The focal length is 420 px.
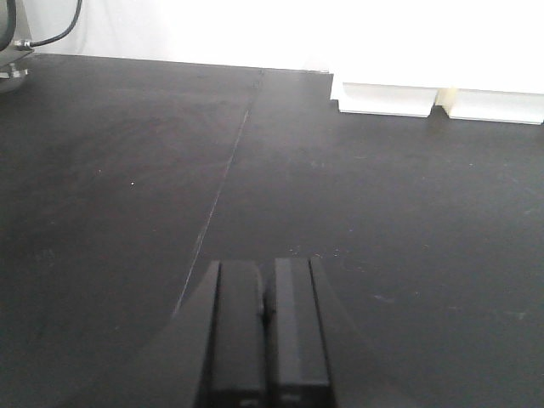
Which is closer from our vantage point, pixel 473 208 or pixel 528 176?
pixel 473 208

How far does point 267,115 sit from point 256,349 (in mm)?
543

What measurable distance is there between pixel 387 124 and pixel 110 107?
0.394 meters

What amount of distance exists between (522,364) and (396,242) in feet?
0.422

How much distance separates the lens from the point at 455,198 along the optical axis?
43.7cm

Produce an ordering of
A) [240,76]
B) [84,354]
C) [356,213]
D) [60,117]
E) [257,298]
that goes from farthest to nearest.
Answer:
[240,76], [60,117], [356,213], [84,354], [257,298]

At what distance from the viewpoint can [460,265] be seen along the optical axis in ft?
1.149

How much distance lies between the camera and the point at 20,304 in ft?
0.988

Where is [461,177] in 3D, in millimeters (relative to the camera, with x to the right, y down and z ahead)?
(221, -8, 474)

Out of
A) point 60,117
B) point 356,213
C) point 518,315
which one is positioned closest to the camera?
point 518,315

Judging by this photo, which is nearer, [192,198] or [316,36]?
[192,198]

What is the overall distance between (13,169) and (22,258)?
0.156 meters

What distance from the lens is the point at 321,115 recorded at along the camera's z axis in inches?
24.10

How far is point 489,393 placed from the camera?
255 millimetres

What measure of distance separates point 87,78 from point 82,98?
0.300 feet

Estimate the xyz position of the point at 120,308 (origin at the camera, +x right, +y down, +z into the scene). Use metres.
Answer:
(-0.102, 0.088, 0.301)

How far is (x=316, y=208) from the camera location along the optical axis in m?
0.411

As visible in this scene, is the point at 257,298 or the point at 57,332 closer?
the point at 257,298

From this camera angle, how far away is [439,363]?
0.891ft

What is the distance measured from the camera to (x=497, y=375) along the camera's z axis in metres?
0.266

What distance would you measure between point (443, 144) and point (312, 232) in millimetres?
267

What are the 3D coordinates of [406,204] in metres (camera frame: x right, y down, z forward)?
(0.144, 0.020, 0.423)

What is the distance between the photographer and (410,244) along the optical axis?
1.216 feet
